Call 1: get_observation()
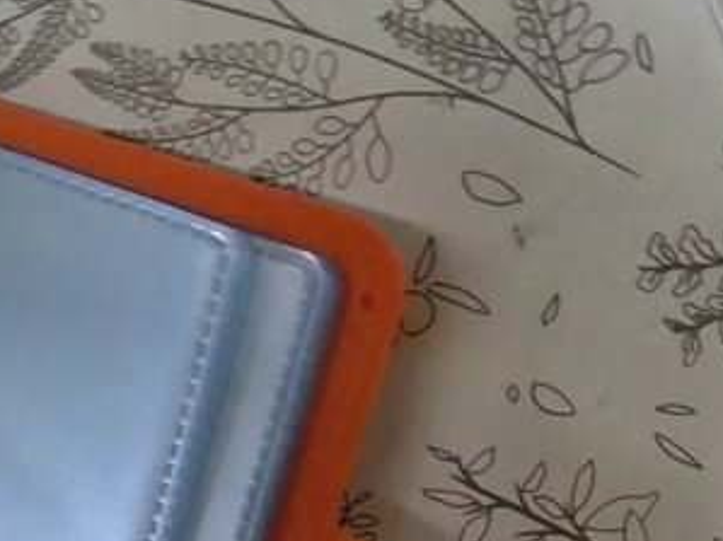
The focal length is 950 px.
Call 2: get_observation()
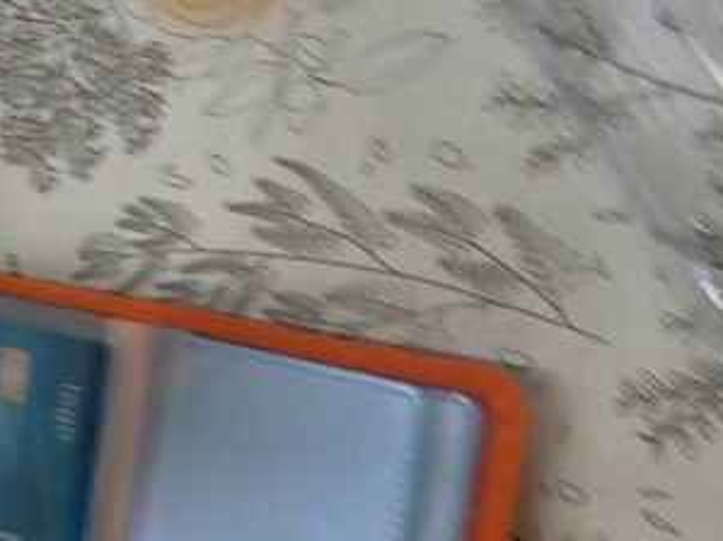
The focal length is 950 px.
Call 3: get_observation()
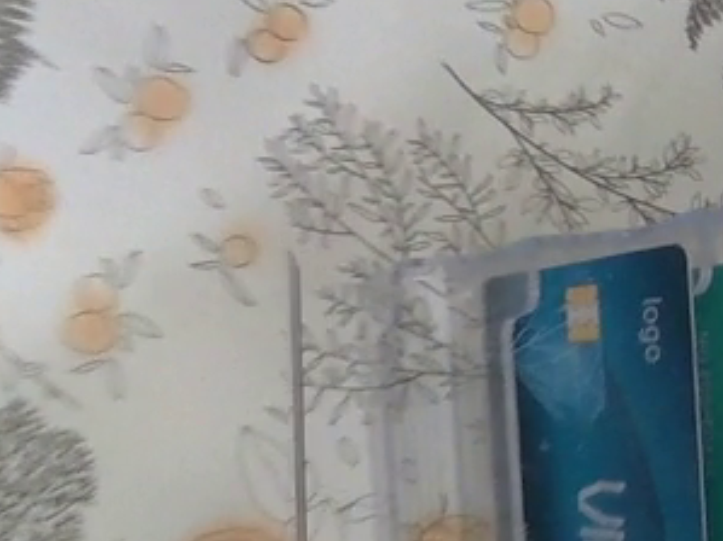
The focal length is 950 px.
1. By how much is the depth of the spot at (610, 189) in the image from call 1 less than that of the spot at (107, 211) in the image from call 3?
5.4 in.
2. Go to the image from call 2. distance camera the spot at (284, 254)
7.1 in.
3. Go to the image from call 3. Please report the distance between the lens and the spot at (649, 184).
9.7 in.
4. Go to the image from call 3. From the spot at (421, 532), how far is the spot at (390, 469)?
0.7 in.
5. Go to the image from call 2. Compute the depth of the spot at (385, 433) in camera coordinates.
6.0 in.
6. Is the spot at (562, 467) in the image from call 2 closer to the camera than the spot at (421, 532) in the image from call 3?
Yep.
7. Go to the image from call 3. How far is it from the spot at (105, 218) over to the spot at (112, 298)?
0.8 in.
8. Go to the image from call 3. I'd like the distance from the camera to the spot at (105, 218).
9.4 in.
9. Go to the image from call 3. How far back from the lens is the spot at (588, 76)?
9.7 in.
